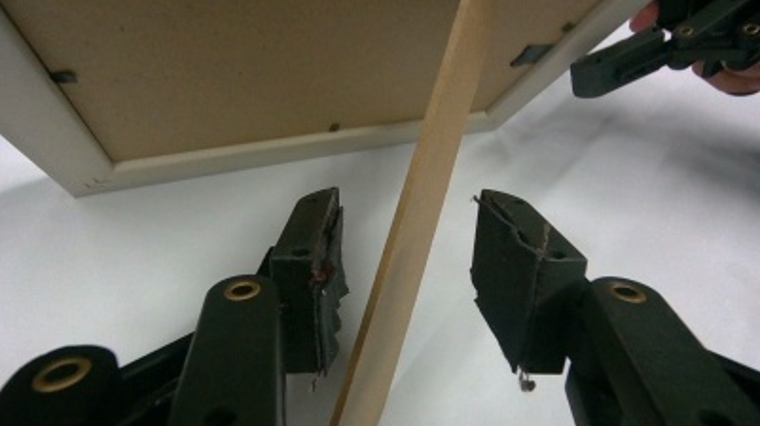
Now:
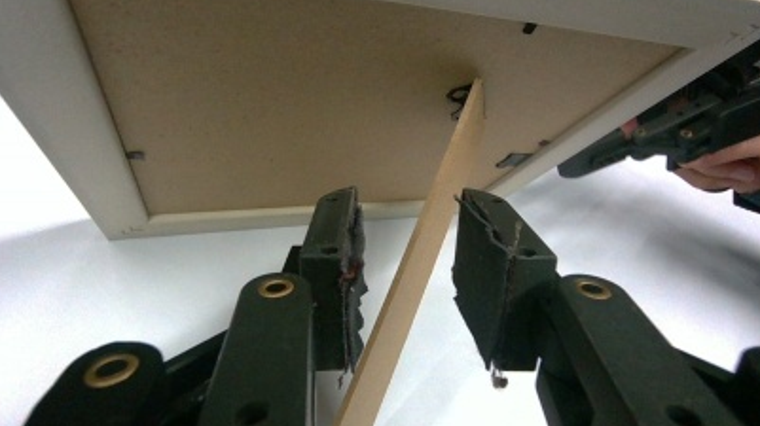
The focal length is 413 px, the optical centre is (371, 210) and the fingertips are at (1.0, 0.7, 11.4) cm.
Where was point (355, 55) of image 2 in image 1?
out of view
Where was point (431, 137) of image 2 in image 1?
[432, 25]
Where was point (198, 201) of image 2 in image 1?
[164, 144]
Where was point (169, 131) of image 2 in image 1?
[95, 35]
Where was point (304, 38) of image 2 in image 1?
out of view
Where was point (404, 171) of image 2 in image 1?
[403, 79]
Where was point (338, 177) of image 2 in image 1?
[324, 92]
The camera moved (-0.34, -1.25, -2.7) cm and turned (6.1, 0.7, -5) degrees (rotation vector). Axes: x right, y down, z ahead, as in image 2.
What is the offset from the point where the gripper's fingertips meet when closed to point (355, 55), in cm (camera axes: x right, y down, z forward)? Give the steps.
Same point in image 1: out of view, so can't triangulate
Estimated depth ≈ 13.4 cm
Right of the camera = (x - centre x) * depth / focal length = (355 - 371) * 13.4 / 413 = -0.5 cm
Down from the camera = (y - centre y) * depth / focal length = (55 - 210) * 13.4 / 413 = -5.0 cm
From the fingertips = (right, down, depth) - fingertips = (-0.5, -5.0, 13.4) - (1.0, 0.7, 11.4) = (-1.5, -5.7, 2.0) cm
Would the fingertips close on that exact spot? no
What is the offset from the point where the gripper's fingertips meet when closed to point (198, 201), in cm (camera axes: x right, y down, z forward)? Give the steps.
Same point in image 1: (164, 144)
Lens distortion: small
Corrected for the turn = (164, 144) rotated by (-6.1, -0.7, 5) degrees = (165, 170)
Parallax in x = 165 - 198 = -33 px
Pixels from centre = 165 - 371 = -206 px
Depth = (focal length * move right - pixels from centre * move ahead) / parallax = (413 * (-0.34) - (-206) * (-2.7)) / (-33) = (-140.42 - 556.2) / (-33) = -696.62 / (-33) = 21.1 cm
Right of the camera = (x - centre x) * depth / focal length = (198 - 371) * 21.1 / 413 = -8.8 cm
Down from the camera = (y - centre y) * depth / focal length = (201 - 210) * 21.1 / 413 = -0.5 cm
From the fingertips = (right, down, depth) - fingertips = (-8.8, -0.5, 21.1) - (1.0, 0.7, 11.4) = (-9.8, -1.2, 9.7) cm
Would the fingertips close on that exact spot? no
